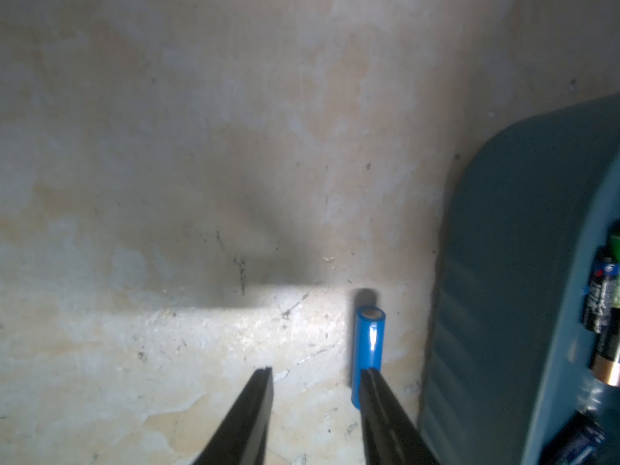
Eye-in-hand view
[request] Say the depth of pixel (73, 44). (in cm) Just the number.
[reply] 9.1
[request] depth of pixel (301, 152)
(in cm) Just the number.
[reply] 10.9
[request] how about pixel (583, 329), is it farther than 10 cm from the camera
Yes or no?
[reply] Yes.
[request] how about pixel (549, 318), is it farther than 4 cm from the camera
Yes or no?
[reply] Yes.
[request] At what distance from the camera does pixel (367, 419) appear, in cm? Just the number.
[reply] 8.4
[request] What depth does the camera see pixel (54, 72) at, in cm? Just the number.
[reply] 9.2
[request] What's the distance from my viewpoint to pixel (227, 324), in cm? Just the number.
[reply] 12.1
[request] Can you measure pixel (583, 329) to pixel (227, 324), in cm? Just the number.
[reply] 21.5
